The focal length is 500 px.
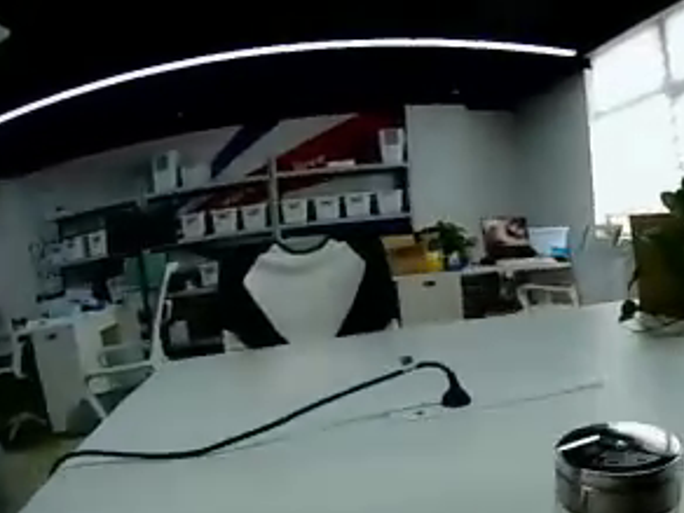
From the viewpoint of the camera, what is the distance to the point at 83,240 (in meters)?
5.005

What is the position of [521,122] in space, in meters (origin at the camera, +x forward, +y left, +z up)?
(5.463, -2.014, 1.650)

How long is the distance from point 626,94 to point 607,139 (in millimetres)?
476

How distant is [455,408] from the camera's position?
57.9 centimetres

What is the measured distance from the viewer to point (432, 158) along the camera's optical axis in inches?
212.20

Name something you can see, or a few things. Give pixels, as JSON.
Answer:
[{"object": "black cable", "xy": [214, 453]}]

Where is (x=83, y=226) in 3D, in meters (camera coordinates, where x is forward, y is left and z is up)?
(5.211, 3.070, 0.488)

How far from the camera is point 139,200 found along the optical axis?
522.0cm

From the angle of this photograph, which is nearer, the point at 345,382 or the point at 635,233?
the point at 345,382

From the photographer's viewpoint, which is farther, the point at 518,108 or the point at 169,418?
the point at 518,108

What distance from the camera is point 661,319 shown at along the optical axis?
926mm

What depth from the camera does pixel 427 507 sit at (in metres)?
0.355

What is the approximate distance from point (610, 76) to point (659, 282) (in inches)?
138.71

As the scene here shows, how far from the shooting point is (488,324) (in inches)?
44.76

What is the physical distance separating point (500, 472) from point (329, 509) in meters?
0.158

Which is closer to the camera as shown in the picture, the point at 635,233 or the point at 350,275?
the point at 635,233

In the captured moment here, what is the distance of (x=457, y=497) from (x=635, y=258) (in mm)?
968

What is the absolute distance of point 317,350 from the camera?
1.083 meters
